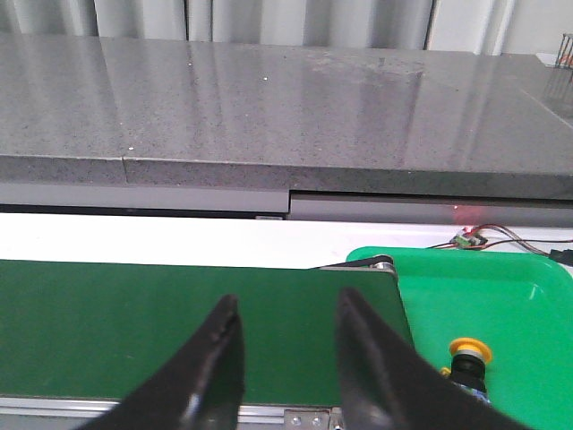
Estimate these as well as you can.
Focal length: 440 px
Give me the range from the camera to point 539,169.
Maybe 59.3 cm.

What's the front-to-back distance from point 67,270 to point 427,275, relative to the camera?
It's 10.2 cm farther away.

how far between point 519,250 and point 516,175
Just about 10.0 cm.

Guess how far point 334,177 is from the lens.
Depth: 59.4 cm.

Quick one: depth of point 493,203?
Depth: 62.9 cm.

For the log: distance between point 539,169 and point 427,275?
roughly 21.8 cm

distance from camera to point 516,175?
58.7 cm, roughly.

